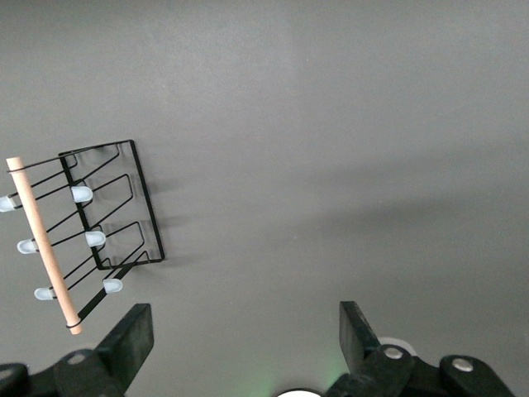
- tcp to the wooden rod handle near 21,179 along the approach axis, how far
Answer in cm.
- approx. 22.5cm
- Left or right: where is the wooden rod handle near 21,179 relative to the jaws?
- left
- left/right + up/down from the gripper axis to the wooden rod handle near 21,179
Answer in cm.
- left 28.6cm; up 7.0cm
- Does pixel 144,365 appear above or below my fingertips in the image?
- below
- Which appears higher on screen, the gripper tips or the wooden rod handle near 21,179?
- the wooden rod handle near 21,179
